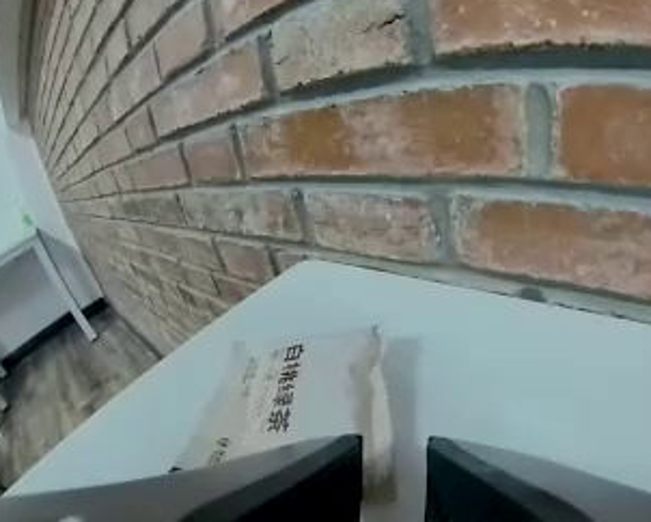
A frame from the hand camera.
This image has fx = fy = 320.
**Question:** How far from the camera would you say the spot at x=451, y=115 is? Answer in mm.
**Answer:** 150

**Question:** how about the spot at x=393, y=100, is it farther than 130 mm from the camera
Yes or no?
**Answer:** yes

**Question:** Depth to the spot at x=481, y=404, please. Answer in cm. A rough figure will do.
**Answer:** 11

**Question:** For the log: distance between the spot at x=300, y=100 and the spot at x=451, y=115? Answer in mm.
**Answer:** 107

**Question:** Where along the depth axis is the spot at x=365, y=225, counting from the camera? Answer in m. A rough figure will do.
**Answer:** 0.23

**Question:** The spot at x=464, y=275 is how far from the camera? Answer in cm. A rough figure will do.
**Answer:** 19

